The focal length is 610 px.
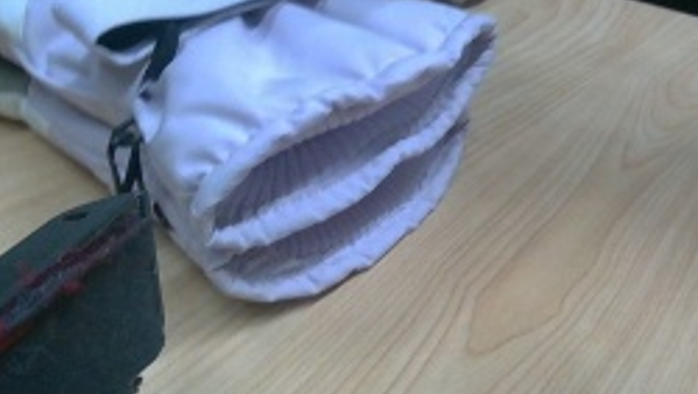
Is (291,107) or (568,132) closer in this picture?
(291,107)

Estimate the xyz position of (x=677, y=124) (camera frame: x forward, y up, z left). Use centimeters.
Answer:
(27.8, 3.5, -15.7)

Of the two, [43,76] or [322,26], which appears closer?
[322,26]

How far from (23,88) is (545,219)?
20.3 cm

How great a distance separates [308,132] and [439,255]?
0.066 m

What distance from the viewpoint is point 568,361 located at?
163mm

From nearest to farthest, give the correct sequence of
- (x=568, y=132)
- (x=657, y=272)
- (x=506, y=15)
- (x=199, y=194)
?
1. (x=199, y=194)
2. (x=657, y=272)
3. (x=568, y=132)
4. (x=506, y=15)

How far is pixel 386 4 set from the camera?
19.9 cm

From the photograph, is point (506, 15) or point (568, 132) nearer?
point (568, 132)

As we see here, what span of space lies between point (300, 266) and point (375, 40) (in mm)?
71

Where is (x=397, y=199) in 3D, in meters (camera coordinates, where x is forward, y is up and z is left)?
(0.206, -0.001, -0.017)

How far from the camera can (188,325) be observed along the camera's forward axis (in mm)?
171

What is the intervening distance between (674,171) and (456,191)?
96 millimetres

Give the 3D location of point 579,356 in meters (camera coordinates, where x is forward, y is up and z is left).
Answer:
(0.164, -0.044, -0.064)

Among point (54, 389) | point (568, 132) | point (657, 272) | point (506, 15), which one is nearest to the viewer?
point (54, 389)

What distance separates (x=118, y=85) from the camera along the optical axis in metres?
0.192

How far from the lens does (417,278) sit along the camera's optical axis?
18.8 centimetres

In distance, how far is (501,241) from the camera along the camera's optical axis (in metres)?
0.203

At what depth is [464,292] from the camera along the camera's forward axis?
184 mm

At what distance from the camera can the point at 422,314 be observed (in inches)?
6.92

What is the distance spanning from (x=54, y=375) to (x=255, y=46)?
13.2cm

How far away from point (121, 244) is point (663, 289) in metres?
0.171

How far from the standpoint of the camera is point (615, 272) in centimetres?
19.3
